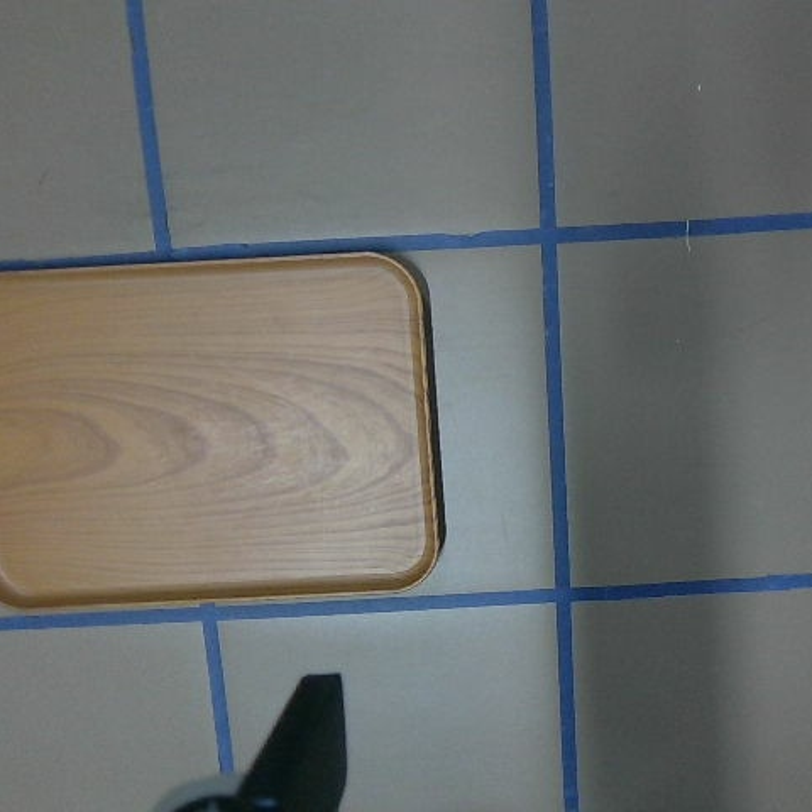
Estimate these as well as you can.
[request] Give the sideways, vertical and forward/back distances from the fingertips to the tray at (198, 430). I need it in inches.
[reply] left: 8.7 in, then up: 0.2 in, then forward: 14.0 in
